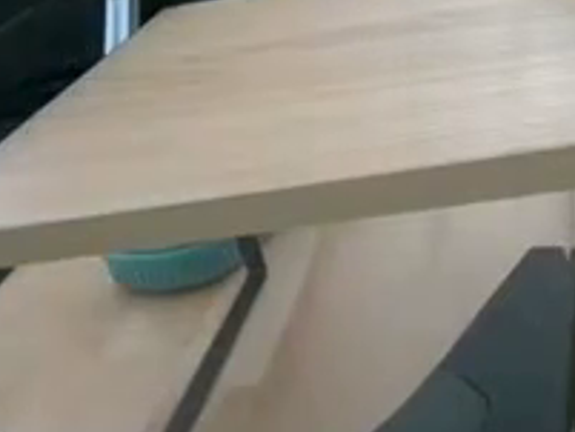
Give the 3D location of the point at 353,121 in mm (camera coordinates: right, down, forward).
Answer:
(19, -26, 259)

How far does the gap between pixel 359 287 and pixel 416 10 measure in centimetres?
16.6

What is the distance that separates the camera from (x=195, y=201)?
0.246m

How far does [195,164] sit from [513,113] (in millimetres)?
88

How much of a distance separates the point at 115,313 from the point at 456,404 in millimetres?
448

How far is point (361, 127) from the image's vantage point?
254 millimetres

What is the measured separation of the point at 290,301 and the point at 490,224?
105 mm

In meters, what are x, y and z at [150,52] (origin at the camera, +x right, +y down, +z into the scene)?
(-0.051, -0.064, 0.375)

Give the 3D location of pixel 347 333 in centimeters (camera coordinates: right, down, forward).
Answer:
(2.8, 5.1, 42.3)

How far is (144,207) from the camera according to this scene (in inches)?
9.88

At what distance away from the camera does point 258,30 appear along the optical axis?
1.187 feet

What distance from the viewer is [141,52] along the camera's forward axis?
0.378 meters

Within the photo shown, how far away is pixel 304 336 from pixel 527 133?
8.86 inches

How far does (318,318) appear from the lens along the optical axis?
1.439 feet

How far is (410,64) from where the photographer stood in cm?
28.0

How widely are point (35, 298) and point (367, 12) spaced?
0.287 m

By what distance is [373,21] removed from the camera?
0.327m

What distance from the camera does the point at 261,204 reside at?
24.1 centimetres
